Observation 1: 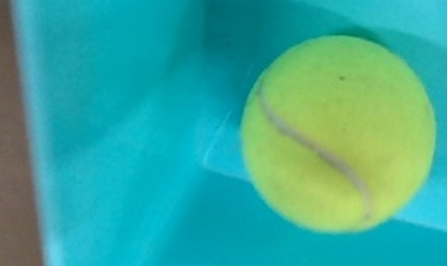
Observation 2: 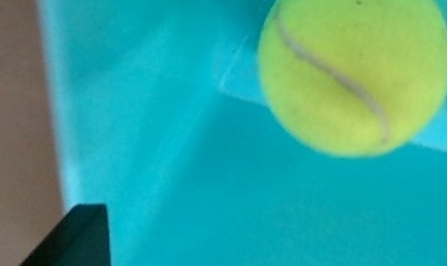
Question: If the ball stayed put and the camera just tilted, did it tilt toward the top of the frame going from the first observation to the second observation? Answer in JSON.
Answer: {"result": "no"}

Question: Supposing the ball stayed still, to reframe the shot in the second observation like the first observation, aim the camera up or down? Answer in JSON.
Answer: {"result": "up"}

